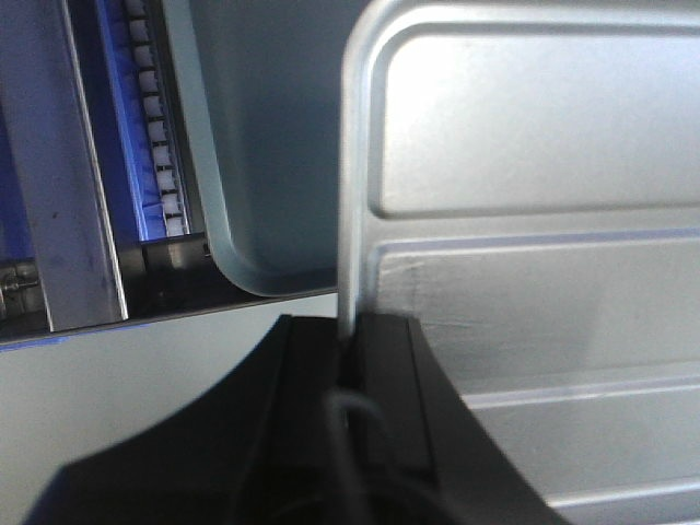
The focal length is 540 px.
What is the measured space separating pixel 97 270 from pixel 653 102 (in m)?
0.23

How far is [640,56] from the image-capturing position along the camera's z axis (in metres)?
0.12

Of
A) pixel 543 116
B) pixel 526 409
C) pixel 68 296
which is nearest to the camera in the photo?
pixel 543 116

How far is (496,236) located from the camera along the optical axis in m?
0.13

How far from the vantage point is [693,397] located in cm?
16.0

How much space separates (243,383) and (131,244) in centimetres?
20.9

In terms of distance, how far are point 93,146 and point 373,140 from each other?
190mm

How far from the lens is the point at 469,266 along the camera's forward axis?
131 mm

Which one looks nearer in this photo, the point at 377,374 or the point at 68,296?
the point at 377,374

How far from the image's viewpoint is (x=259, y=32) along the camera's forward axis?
271mm

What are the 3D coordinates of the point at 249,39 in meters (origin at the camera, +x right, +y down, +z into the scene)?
(-0.044, -0.100, 0.271)

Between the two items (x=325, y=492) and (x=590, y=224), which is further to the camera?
(x=590, y=224)

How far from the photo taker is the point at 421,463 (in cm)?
6.8

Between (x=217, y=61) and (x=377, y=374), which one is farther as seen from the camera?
(x=217, y=61)

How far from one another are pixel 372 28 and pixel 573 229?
0.07 m

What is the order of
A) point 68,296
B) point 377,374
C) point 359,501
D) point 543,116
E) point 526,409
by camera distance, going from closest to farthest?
point 359,501 < point 377,374 < point 543,116 < point 526,409 < point 68,296

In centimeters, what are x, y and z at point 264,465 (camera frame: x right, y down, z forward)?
(-0.9, 2.9, 6.8)

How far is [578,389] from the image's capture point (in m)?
0.15

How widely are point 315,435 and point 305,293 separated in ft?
0.67

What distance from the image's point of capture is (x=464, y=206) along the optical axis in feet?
0.41

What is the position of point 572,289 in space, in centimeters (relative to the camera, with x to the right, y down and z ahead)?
(6.0, 1.3, 13.9)

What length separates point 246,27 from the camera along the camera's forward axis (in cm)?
27.0

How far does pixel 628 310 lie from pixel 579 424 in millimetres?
38
